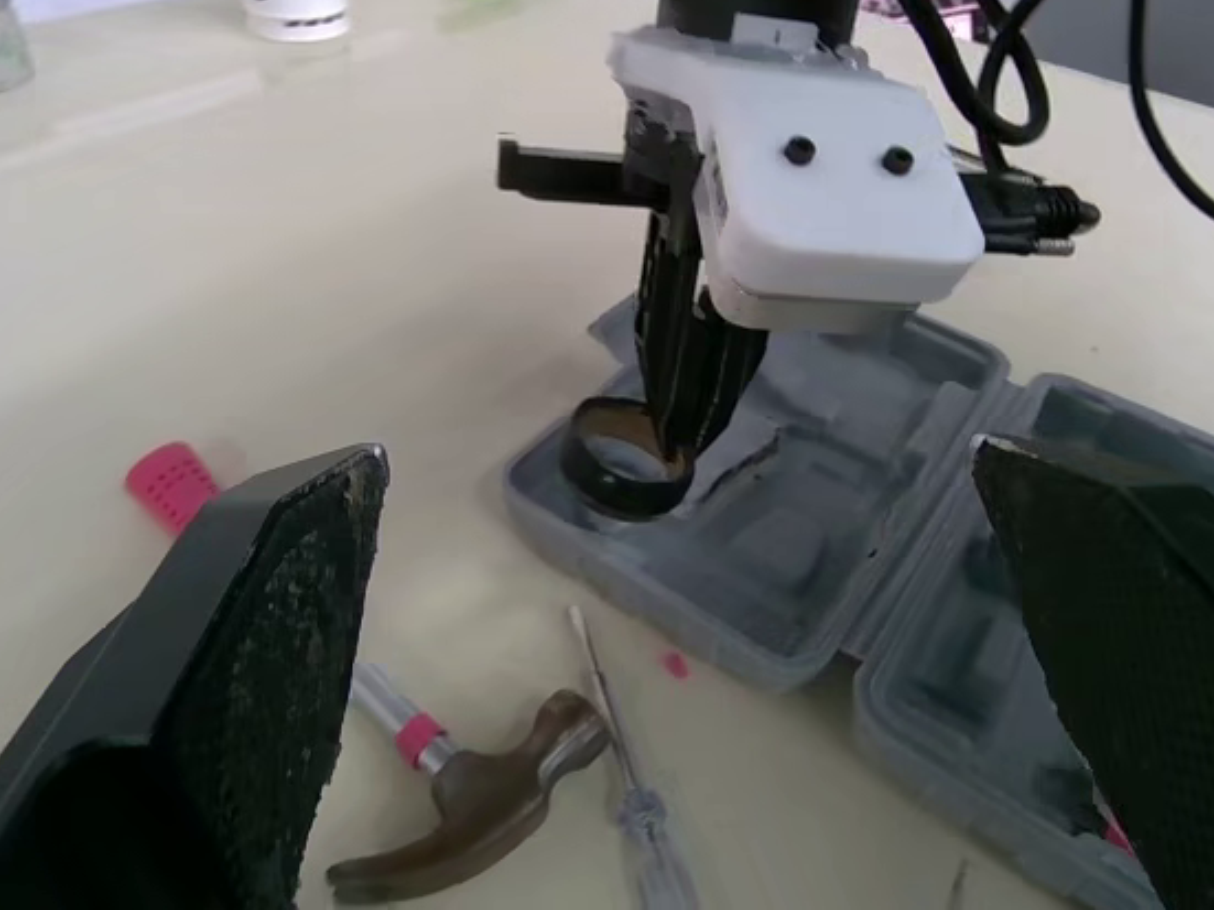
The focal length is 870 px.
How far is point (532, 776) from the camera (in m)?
0.218
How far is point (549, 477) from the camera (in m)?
0.300
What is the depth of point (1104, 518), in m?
0.077
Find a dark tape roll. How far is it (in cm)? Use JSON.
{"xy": [622, 496], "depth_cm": 25.8}
